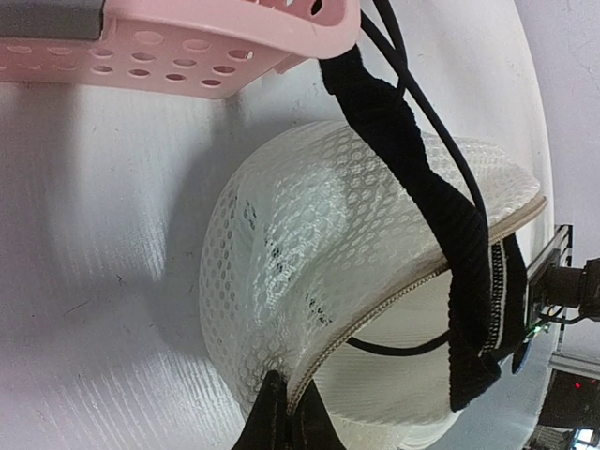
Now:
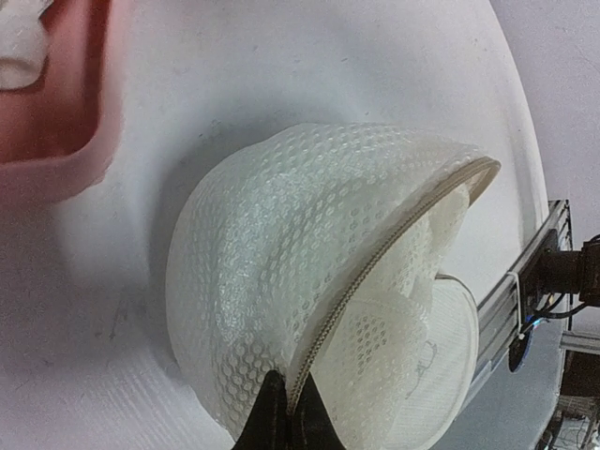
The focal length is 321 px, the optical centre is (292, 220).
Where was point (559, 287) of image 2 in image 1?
[561, 298]
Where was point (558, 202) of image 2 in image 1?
[562, 226]
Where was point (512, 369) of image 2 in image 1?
[513, 371]
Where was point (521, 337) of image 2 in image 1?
[525, 340]
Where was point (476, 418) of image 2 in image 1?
[480, 414]
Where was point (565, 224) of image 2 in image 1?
[566, 248]
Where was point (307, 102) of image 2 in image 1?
[393, 84]
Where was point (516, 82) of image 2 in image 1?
[539, 109]
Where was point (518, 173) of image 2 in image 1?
hidden
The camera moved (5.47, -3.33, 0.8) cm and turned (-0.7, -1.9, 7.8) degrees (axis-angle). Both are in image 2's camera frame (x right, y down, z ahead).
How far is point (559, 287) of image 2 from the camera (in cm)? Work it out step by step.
In image 1: (561, 298)
Lens distortion: too large to triangulate
Depth by eye: about 33.1 cm
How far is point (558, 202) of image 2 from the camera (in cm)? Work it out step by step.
In image 1: (562, 226)
Lens distortion: too large to triangulate
Depth by eye: about 45.7 cm
